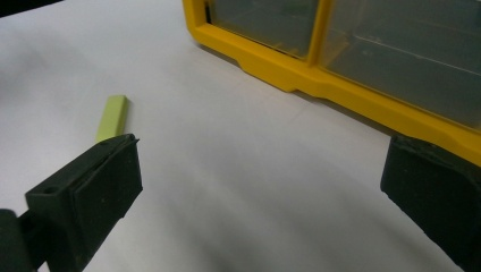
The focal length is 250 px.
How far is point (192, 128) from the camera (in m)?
0.19
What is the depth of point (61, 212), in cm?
5.4
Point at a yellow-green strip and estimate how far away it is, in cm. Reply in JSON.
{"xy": [114, 116], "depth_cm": 18.1}
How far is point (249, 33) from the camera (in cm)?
21.6
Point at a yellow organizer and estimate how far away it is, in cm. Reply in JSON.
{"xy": [381, 56], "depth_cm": 15.2}
